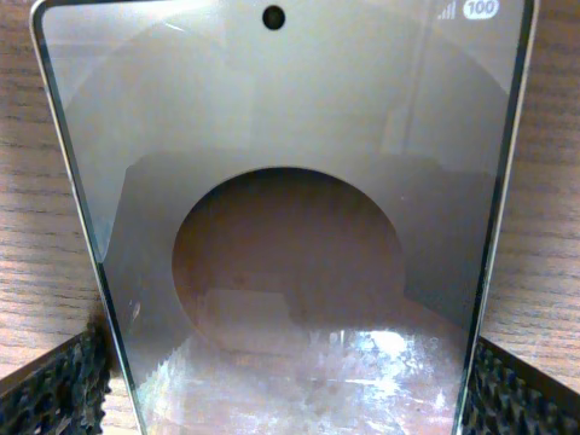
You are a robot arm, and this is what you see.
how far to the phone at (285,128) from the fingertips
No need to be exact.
6 centimetres

